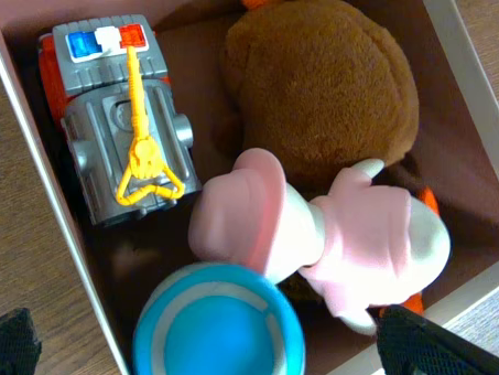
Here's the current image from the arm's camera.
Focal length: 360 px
<question>Robot, is the toy truck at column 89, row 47 under 7 cm from your finger tips?
A. No B. Yes</question>
<answer>A.</answer>
<question>Which way is the blue toy at column 218, row 335 from the fingertips, left or right, and how far in centimetres?</question>
<answer>right by 0.3 cm</answer>
<question>The gripper must shift which way to line up with the pink duck toy at column 362, row 240, left or right?
A. left B. right</question>
<answer>B.</answer>
